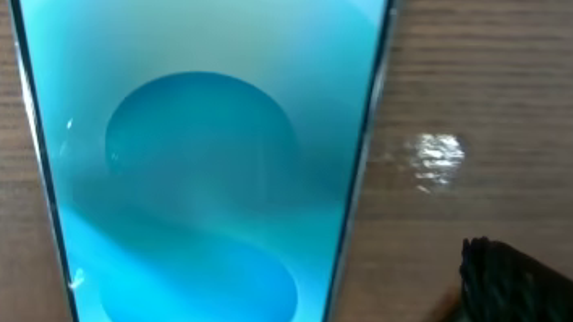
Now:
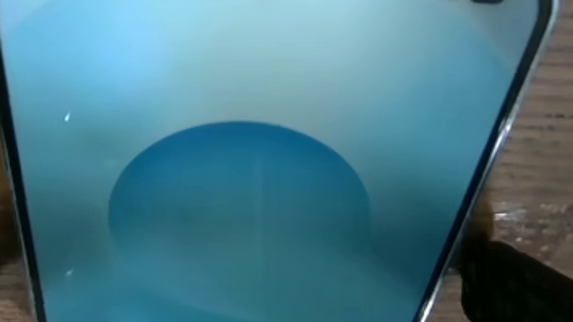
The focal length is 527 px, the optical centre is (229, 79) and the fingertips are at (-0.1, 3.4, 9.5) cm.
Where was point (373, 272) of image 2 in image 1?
[303, 184]
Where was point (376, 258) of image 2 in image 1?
[303, 172]
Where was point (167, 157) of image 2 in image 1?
[142, 102]
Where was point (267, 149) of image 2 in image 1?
[212, 91]
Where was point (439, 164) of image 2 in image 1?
[335, 98]
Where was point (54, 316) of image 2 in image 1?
[70, 245]
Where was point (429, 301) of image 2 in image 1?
[352, 210]
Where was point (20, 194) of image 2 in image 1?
[41, 143]
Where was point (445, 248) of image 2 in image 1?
[355, 164]
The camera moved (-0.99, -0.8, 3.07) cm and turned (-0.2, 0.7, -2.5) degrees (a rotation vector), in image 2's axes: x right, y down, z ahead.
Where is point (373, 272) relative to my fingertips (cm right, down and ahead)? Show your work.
Match in image 1: (303, 184)
Lens distortion: small
With the camera's turn undone = (303, 184) rotated by (0.2, -0.7, 2.5) degrees = (292, 185)
Parallax in y = 185 − 272 = -87 px
Pixels from centre = 185 − 79 = 106 px
Depth = (focal length × move down − pixels from centre × move ahead) / parallax = (527 × (-0.8) − 106 × 3.07) / (-87) = (-421.6 − 325.42) / (-87) = -747.02 / (-87) = 8.6 cm
Right of the camera = (x − centre x) × depth / focal length = (373 − 229) × 8.6 / 527 = 2.3 cm
Down from the camera = (y − centre y) × depth / focal length = (272 − 79) × 8.6 / 527 = 3.1 cm
From the fingertips = (right, down, depth) − fingertips = (2.3, 3.1, 8.6) − (-0.1, 3.4, 9.5) = (2.4, -0.3, -0.9) cm
Would closing now pinch that exact spot? maybe
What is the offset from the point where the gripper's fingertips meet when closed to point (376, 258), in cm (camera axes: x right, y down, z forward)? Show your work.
Match in image 1: (303, 172)
Lens distortion: small
With the camera's turn undone = (303, 172) rotated by (0.2, -0.7, 2.5) degrees = (292, 173)
Parallax in y = 173 − 258 = -85 px
Pixels from centre = 173 − 79 = 94 px
Depth = (focal length × move down − pixels from centre × move ahead) / parallax = (527 × (-0.8) − 94 × 3.07) / (-85) = (-421.6 − 288.58) / (-85) = -710.18 / (-85) = 8.4 cm
Right of the camera = (x − centre x) × depth / focal length = (376 − 229) × 8.4 / 527 = 2.3 cm
Down from the camera = (y − centre y) × depth / focal length = (258 − 79) × 8.4 / 527 = 2.9 cm
From the fingertips = (right, down, depth) − fingertips = (2.3, 2.9, 8.4) − (-0.1, 3.4, 9.5) = (2.4, -0.5, -1.1) cm
Would closing now pinch that exact spot? maybe
